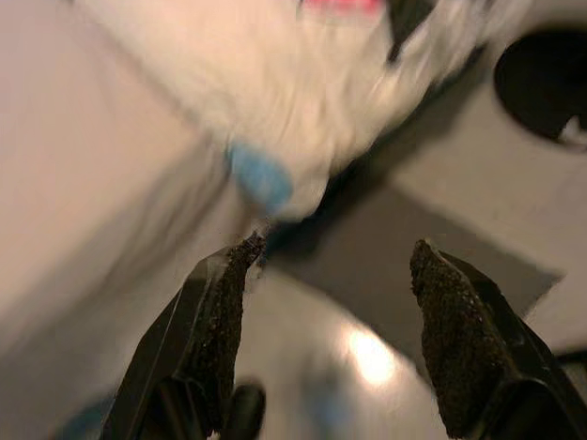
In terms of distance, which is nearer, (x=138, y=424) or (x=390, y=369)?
(x=138, y=424)

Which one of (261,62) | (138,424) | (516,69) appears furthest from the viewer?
(516,69)

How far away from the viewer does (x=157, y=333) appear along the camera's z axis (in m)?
0.07

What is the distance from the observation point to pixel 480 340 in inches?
2.87

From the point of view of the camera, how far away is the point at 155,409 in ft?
0.20

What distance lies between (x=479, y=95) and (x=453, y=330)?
2.963 ft

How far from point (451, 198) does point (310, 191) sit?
47.6 centimetres

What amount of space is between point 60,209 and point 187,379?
393 millimetres

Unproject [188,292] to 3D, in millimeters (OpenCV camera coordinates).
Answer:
(-22, 15, 80)

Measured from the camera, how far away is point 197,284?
0.268 feet

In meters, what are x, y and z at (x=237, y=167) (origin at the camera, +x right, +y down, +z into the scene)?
(-0.059, -0.055, 0.397)

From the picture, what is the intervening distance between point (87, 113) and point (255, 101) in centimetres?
19.2

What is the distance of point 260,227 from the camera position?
0.58 metres

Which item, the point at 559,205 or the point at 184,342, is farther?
the point at 559,205

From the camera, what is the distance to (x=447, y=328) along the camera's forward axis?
85 mm

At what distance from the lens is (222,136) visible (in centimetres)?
38.3

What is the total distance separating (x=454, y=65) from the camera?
1.725 feet
